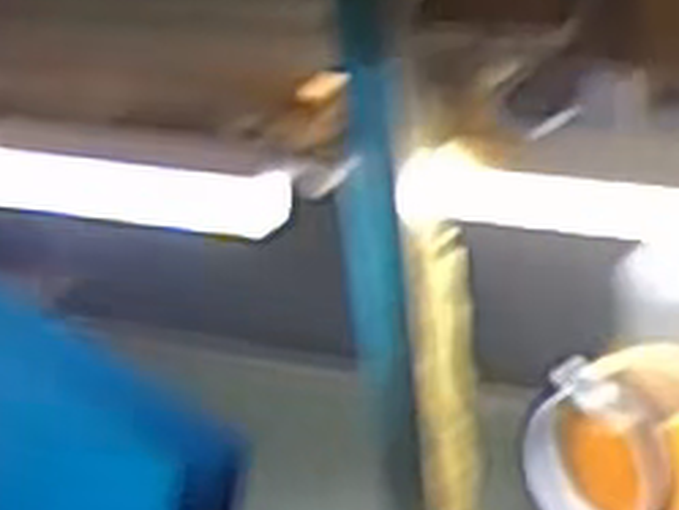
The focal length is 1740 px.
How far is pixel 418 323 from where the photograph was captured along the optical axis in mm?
800

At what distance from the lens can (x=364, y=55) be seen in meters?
0.73

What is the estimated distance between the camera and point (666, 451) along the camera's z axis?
2.918 feet

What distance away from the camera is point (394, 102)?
29.34 inches

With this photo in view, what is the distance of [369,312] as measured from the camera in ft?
2.67

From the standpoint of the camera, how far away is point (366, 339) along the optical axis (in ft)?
2.70

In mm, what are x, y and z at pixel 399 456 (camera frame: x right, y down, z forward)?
(29, 97, 851)

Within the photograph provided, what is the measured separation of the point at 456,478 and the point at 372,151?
0.554 feet

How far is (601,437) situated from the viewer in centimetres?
90.9

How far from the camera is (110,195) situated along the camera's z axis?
1526 mm

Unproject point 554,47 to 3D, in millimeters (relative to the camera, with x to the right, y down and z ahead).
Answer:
(103, -99, 840)

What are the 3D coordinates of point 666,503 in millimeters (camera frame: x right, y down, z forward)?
(165, 125, 899)

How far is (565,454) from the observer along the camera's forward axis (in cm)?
92.8
